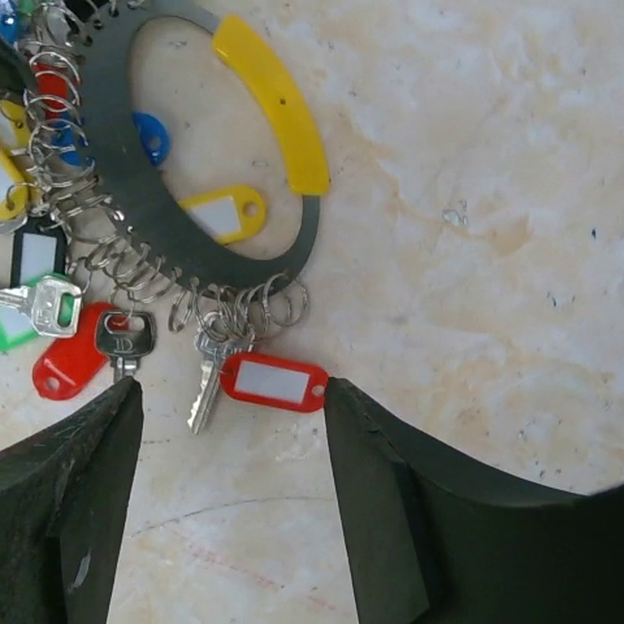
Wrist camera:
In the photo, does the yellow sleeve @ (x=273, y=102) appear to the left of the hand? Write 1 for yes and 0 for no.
0
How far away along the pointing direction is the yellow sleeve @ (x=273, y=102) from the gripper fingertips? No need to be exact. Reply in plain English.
Around 5 in to go.
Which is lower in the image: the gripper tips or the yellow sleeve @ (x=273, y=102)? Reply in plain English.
In the image, the gripper tips appear lower than the yellow sleeve @ (x=273, y=102).
